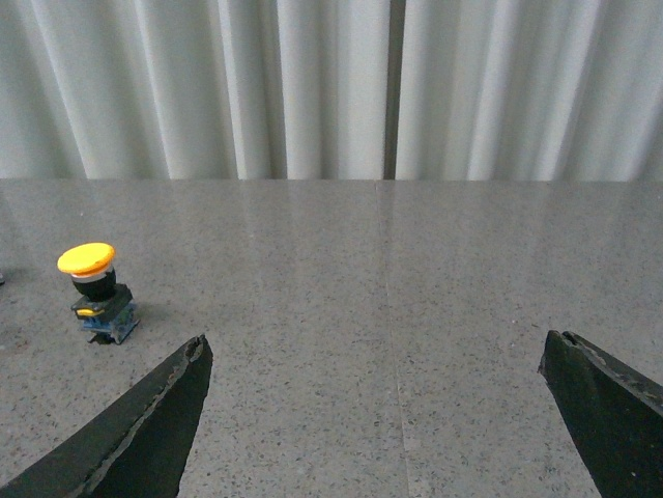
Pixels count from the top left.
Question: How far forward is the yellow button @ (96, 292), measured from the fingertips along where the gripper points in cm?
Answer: 18.0 cm

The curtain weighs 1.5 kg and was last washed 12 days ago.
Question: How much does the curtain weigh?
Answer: The curtain weighs 1.5 kg.

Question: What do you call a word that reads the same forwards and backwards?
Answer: A palindrome

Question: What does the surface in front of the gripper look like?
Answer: A grey, speckled tabletop

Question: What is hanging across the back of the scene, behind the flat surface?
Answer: A pale grey curtain

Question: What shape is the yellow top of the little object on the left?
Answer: Round, like a disc

